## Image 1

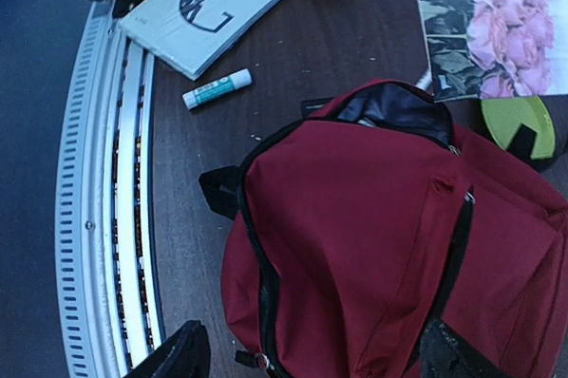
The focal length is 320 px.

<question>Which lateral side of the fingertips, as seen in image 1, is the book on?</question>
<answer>left</answer>
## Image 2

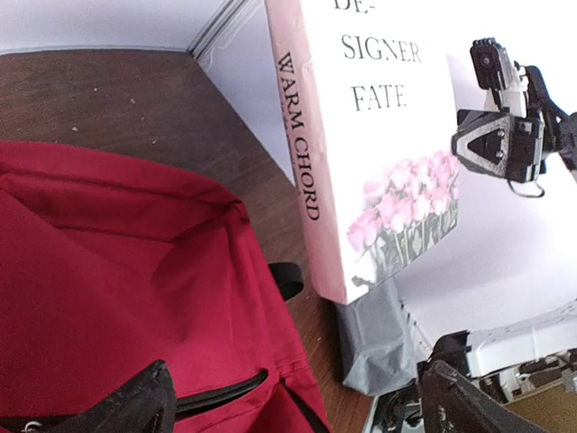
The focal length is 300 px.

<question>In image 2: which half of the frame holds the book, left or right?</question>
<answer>right</answer>
